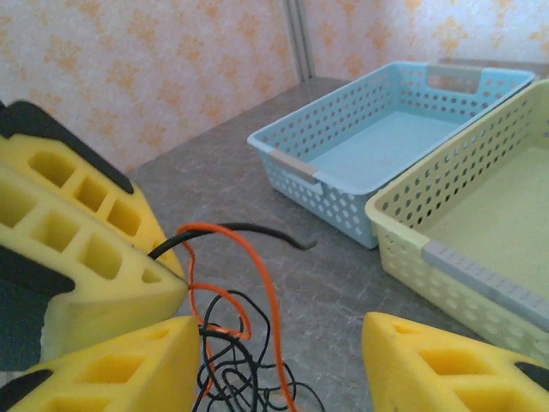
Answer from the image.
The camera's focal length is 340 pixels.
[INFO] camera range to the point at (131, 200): 10.8 centimetres.
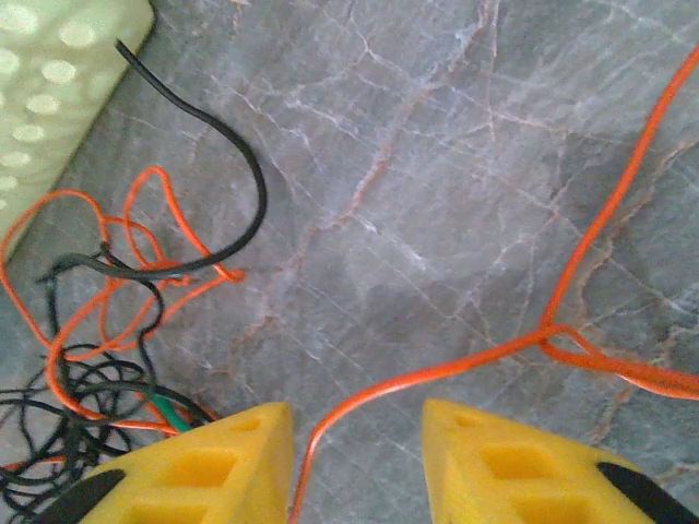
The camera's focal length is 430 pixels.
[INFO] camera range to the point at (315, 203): 11.9 centimetres.
